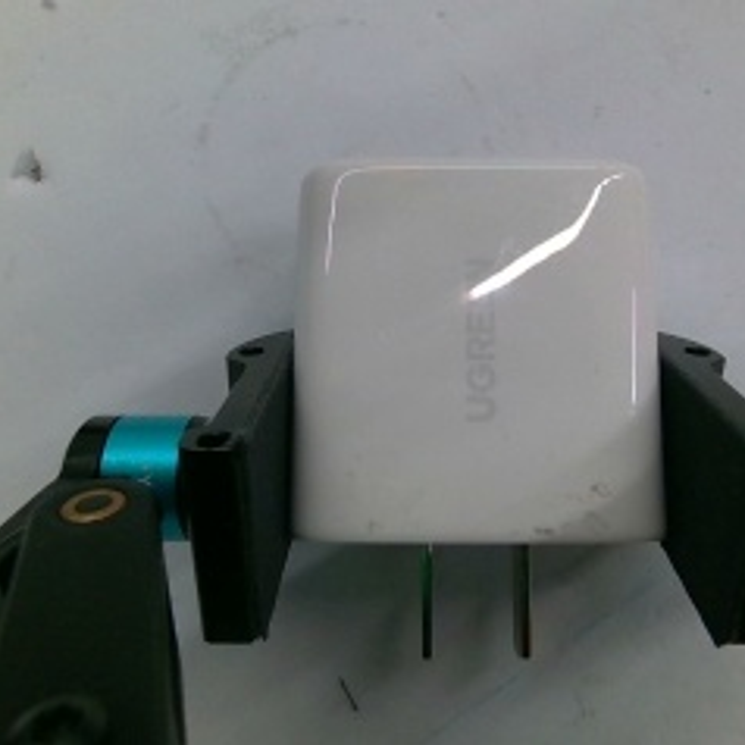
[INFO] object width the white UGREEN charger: 0.040 m
